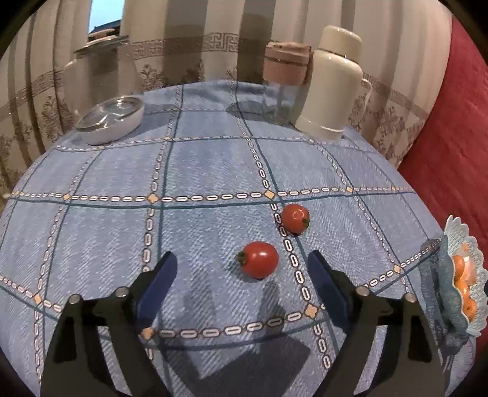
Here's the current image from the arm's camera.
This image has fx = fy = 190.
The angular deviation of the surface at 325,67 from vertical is 5°.
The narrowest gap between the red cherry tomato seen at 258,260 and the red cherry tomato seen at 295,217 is 3.9 centimeters.
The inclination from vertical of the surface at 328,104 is 0°.
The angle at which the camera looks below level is 46°.
